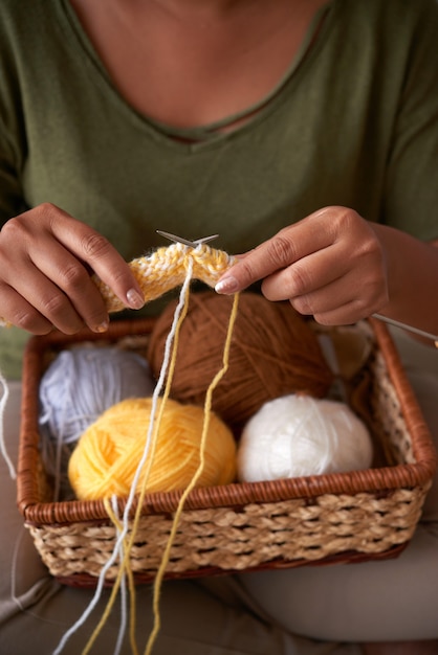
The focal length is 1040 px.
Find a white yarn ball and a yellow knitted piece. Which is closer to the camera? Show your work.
White yarn ball: pixel (302, 439), depth: about 70.4 cm
Yellow knitted piece: pixel (171, 271), depth: about 61.9 cm
Comparison: 61.9 < 70.4
Closer: yellow knitted piece
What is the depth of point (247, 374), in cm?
75.1
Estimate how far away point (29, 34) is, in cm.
75.0
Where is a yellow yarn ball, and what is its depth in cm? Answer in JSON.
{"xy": [171, 456], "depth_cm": 68.8}
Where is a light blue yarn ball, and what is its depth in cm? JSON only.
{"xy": [84, 397], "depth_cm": 76.1}
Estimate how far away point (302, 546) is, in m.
0.685
